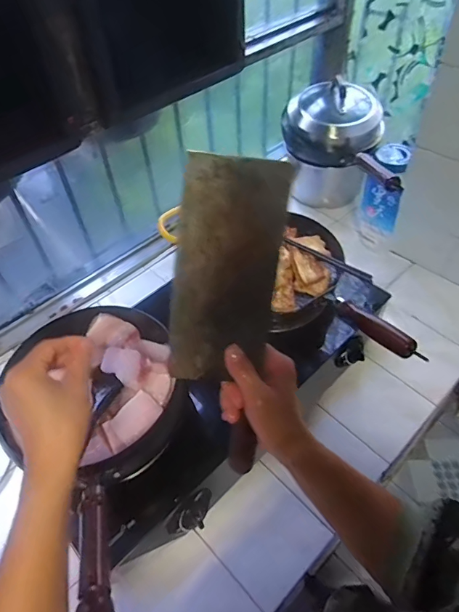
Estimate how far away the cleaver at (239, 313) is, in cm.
39.0
